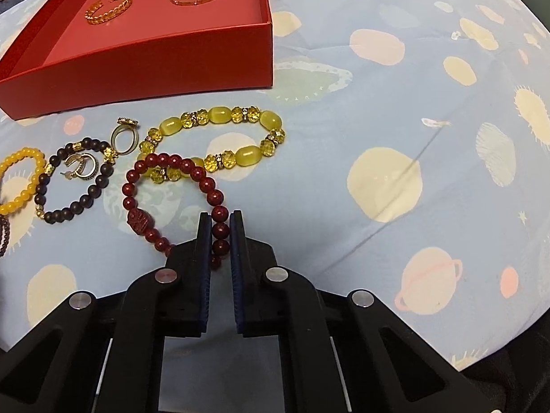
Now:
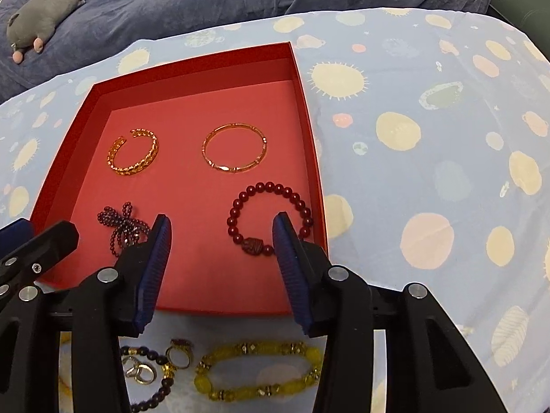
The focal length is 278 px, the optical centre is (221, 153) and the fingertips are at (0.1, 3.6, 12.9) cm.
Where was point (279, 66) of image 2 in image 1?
out of view
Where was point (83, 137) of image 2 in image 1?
[62, 6]
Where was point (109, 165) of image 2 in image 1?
[85, 18]
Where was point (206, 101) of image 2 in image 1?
out of view
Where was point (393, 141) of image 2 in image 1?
out of view
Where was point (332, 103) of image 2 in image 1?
out of view
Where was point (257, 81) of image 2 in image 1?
out of view
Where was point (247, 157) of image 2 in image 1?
out of view
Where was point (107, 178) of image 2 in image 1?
[83, 28]
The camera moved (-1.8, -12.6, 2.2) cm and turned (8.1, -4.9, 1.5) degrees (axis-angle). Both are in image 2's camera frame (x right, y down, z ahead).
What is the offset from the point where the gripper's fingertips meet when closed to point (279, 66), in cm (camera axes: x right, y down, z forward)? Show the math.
In image 1: out of view, so can't triangulate
Depth ≈ 28.2 cm
Right of the camera ≈ 6.1 cm
Down from the camera ≈ -9.3 cm
From the fingertips = (right, down, depth) - fingertips = (6.1, -9.3, 28.2) - (0.1, 3.6, 12.9) = (6.0, -12.9, 15.3) cm
Would closing now pinch that exact spot? no
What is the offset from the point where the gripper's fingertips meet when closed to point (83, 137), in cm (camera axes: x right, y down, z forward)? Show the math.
In image 1: (62, 6)
Lens distortion: too large to triangulate
Depth ≈ 29.2 cm
Right of the camera ≈ -16.0 cm
Down from the camera ≈ -1.9 cm
From the fingertips = (right, down, depth) - fingertips = (-16.0, -1.9, 29.2) - (0.1, 3.6, 12.9) = (-16.1, -5.5, 16.3) cm
Would closing now pinch that exact spot? no
